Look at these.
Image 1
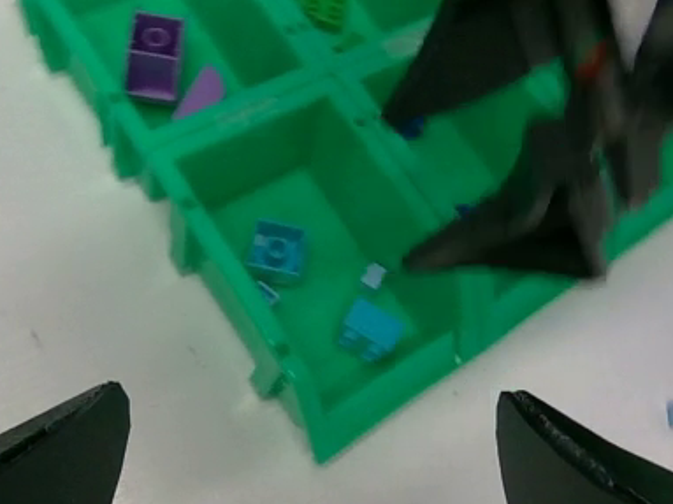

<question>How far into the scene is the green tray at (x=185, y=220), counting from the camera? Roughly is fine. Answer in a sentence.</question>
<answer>The depth is 35 cm.</answer>
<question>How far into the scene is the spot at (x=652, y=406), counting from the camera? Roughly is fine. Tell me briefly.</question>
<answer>About 46 cm.</answer>
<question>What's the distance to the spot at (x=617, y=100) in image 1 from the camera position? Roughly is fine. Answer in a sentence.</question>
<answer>It's 21 cm away.</answer>
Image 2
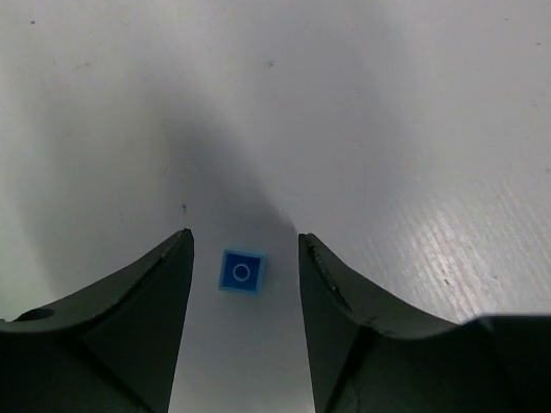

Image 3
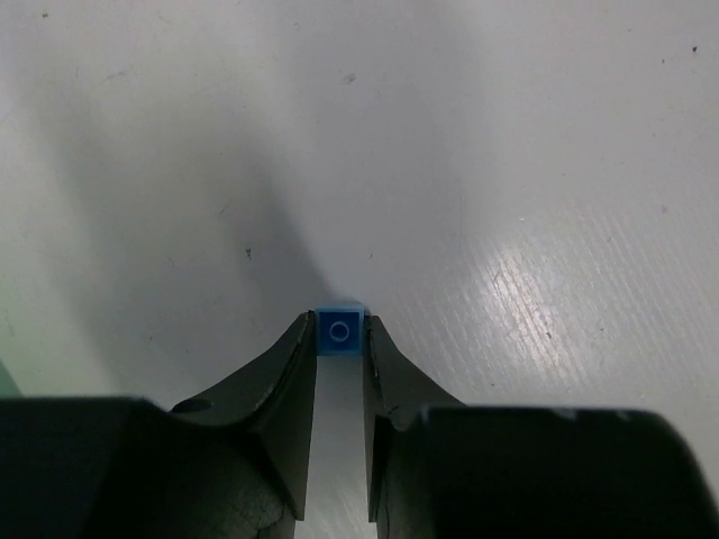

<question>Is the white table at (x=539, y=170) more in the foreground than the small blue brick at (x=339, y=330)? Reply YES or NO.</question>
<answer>NO</answer>
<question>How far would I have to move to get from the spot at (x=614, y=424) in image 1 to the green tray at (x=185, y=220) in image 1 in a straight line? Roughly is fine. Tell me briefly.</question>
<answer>Approximately 31 cm.</answer>
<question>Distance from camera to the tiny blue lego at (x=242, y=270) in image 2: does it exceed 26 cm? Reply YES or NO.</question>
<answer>NO</answer>
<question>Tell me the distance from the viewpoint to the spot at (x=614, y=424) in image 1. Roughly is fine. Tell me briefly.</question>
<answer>44 cm, roughly.</answer>
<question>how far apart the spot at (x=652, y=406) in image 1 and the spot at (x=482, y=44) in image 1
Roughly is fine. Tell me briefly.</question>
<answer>~31 cm</answer>
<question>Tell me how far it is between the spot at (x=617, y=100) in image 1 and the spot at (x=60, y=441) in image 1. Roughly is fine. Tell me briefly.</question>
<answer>Around 18 cm.</answer>
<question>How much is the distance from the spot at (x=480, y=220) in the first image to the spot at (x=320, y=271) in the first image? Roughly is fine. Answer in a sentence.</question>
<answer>They're about 22 cm apart.</answer>
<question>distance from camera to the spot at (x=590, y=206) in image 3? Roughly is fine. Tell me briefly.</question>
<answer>15 cm, roughly.</answer>
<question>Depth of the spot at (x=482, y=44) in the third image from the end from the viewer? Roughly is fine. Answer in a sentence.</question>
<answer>The depth is 26 cm.</answer>
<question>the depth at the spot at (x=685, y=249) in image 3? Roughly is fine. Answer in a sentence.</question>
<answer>The camera is 15 cm from the spot at (x=685, y=249) in image 3.</answer>
